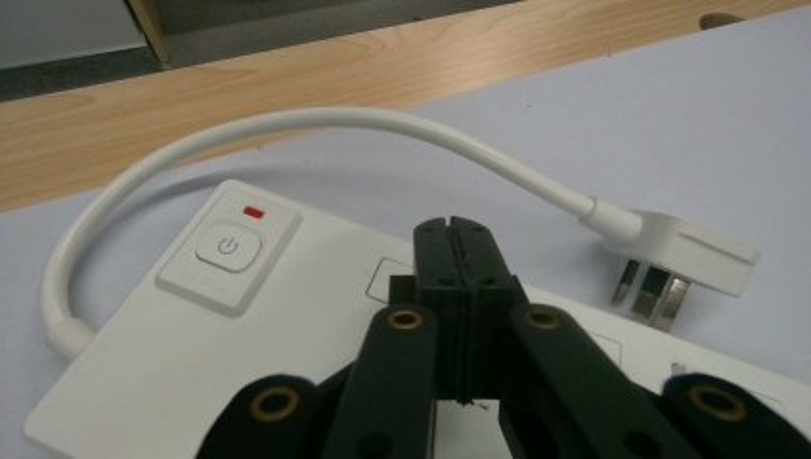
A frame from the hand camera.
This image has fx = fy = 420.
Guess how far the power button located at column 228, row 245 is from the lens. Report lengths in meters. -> Maybe 0.125 meters.
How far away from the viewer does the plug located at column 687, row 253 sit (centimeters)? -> Roughly 12.7 centimeters.
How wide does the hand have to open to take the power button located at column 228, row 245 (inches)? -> I'd put it at 0.5 inches.
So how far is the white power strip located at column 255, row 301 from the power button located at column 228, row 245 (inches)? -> Around 0.8 inches.
